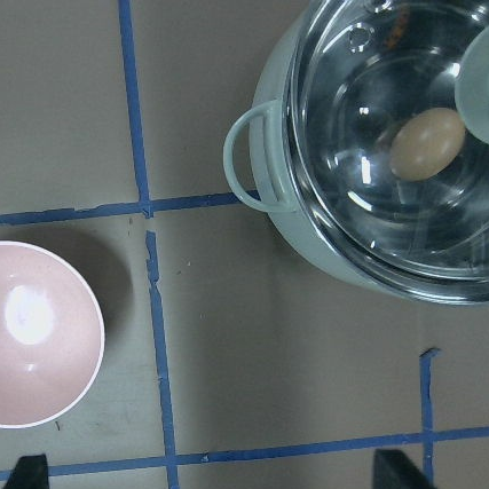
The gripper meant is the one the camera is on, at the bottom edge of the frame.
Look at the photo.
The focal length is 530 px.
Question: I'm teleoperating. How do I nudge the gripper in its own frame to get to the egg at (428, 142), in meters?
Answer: right 0.175 meters, up 0.128 meters, forward 0.239 meters

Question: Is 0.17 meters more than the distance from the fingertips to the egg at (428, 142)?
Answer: no

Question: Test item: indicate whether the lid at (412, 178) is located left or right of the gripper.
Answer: right

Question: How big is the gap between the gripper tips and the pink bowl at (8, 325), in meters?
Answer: approximately 0.345 meters

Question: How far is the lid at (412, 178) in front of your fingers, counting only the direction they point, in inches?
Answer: approximately 10.3 inches

